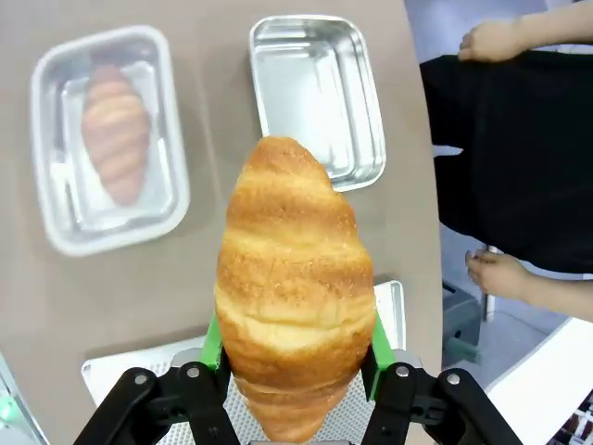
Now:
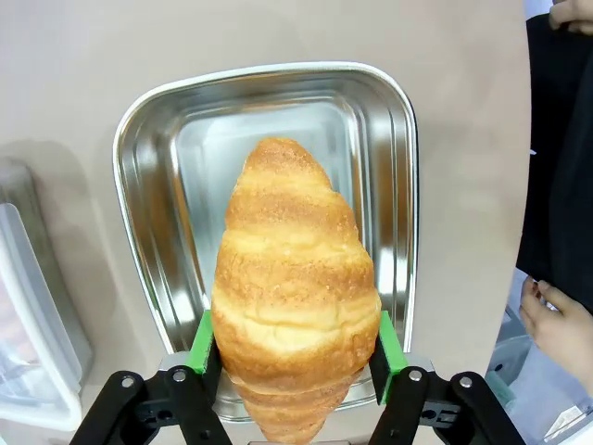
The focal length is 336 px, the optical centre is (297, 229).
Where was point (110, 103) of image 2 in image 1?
[214, 39]
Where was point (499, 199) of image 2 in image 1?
[407, 97]
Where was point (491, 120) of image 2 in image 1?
[394, 58]
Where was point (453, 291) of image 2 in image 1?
[396, 148]
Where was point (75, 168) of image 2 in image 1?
[189, 69]
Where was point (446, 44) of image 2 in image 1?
[366, 25]
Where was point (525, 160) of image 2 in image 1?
[417, 78]
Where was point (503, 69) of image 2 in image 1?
[395, 36]
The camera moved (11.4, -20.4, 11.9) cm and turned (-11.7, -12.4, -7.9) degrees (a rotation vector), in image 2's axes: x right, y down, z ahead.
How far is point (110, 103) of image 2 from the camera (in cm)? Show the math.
Match in image 1: (214, 39)
Lens distortion: too large to triangulate
Depth by eye ≈ 16.1 cm
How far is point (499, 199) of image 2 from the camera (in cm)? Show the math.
Match in image 1: (407, 97)
Lens distortion: too large to triangulate
Depth by eye ≈ 20.7 cm
